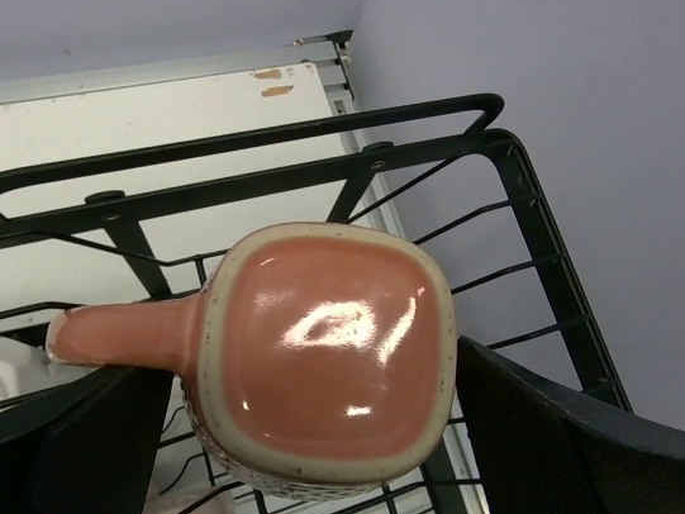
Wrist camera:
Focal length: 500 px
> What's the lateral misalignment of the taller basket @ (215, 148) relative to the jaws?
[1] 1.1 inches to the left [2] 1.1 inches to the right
1
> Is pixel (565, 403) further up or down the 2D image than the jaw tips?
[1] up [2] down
2
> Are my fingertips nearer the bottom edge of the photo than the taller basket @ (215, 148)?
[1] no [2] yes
2
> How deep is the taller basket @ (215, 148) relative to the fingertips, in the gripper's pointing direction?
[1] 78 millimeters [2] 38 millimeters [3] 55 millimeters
2
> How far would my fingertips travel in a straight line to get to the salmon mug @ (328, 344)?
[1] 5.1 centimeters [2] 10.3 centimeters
1
